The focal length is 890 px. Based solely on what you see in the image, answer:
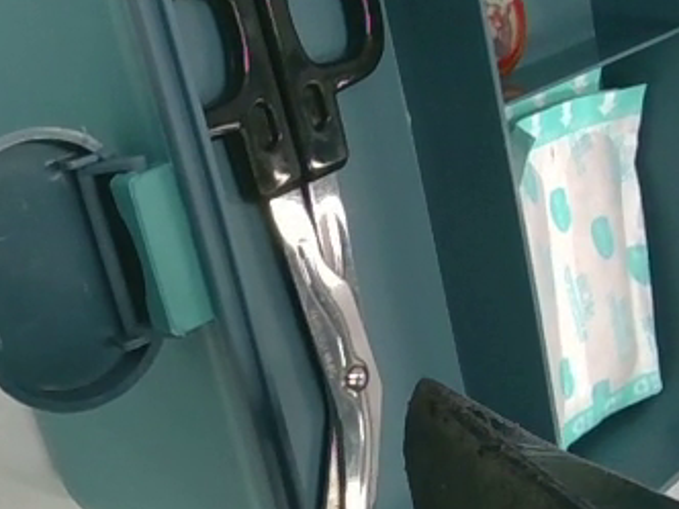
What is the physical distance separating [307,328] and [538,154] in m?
0.081

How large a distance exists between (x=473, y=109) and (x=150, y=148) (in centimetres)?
9.1

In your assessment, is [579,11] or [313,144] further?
[579,11]

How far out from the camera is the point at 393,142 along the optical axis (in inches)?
8.15

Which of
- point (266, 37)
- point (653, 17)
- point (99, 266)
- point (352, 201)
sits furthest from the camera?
point (653, 17)

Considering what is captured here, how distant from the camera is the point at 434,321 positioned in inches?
8.56

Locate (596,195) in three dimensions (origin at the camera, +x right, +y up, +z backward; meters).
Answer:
(0.065, 0.015, -0.247)

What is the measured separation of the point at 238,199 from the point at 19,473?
0.131 meters

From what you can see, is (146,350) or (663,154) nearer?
(146,350)

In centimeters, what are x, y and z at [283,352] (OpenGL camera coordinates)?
(-1.2, -2.0, -18.4)

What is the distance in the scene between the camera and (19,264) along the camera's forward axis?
133mm

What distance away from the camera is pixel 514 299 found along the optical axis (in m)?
0.211

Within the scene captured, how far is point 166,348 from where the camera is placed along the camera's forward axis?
0.496ft

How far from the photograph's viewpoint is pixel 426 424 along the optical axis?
5.43 inches

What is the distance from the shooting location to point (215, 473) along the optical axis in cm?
15.4

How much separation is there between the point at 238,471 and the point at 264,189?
57 mm

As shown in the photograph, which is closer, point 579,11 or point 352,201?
point 352,201

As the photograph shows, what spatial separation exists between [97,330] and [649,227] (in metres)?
0.175

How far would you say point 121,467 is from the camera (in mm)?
193

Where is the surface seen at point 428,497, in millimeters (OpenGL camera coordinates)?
(13, -36, -136)

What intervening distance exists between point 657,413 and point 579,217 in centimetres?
6.3

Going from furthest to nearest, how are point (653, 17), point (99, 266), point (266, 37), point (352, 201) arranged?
point (653, 17)
point (352, 201)
point (266, 37)
point (99, 266)

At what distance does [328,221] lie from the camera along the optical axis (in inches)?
7.31
